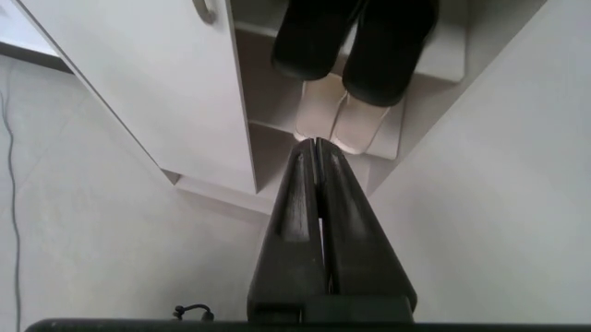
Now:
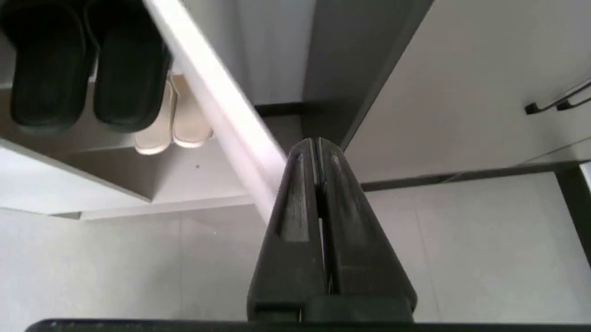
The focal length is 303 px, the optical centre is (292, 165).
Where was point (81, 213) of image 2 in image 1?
[180, 178]
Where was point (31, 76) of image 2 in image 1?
[293, 30]
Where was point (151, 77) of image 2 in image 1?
[397, 64]
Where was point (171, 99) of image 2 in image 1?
[341, 101]
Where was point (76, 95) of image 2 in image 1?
[325, 57]
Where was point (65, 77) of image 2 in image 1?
[321, 39]
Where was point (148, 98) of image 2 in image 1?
[388, 80]
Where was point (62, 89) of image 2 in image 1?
[315, 49]
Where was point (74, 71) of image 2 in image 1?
[330, 38]
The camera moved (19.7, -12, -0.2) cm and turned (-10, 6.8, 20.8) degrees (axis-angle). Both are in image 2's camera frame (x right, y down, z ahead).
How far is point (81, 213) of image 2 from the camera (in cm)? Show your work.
Match in image 1: (180, 178)
Lens distortion: small
Without the rotation = (180, 178) rotated by (10, -6.8, -20.8) degrees = (141, 173)
Parallax in x = 141 - 81 = 60 px
Pixels from centre = 141 - 292 = -151 px
Depth = (focal length * move right - pixels from centre * move ahead) / parallax = (303 * 19.7 - (-151) * (-0.2)) / 60 = (5969.1 - 30.2) / 60 = 5938.9 / 60 = 99.0 cm
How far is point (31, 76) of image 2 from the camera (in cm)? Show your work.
Match in image 1: (293, 30)
Lens distortion: small
Without the rotation = (293, 30) rotated by (10, -6.8, -20.8) degrees = (192, -25)
Parallax in x = 192 - 31 = 161 px
Pixels from centre = 192 - 292 = -100 px
Depth = (focal length * move right - pixels from centre * move ahead) / parallax = (303 * 19.7 - (-100) * (-0.2)) / 161 = (5969.1 - 20) / 161 = 5949.1 / 161 = 37.0 cm
